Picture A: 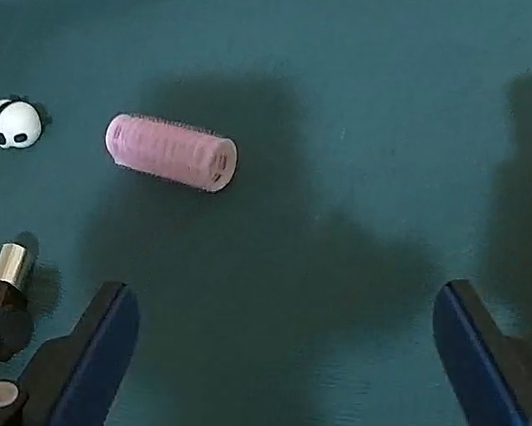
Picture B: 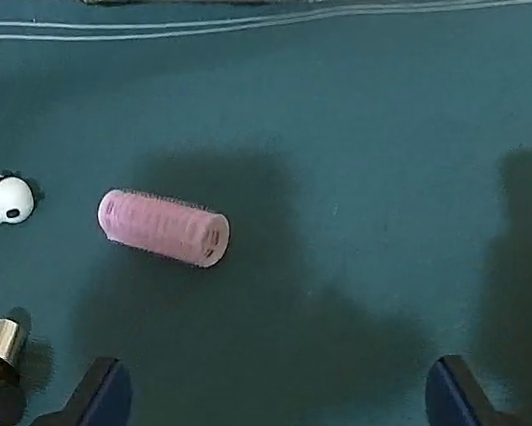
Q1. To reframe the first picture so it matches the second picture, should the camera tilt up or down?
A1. Up.

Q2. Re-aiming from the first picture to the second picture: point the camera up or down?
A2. Up.

